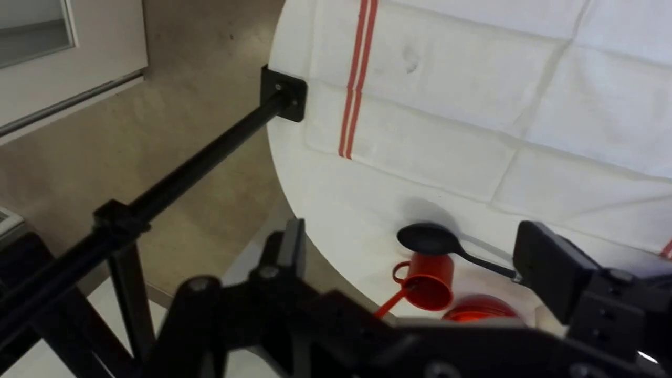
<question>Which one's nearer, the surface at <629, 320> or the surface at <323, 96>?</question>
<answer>the surface at <629, 320></answer>
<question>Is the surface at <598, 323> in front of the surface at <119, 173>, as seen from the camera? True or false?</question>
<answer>true</answer>
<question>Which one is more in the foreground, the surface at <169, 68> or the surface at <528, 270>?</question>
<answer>the surface at <528, 270></answer>
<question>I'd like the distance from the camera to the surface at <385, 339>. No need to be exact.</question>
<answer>83 millimetres</answer>
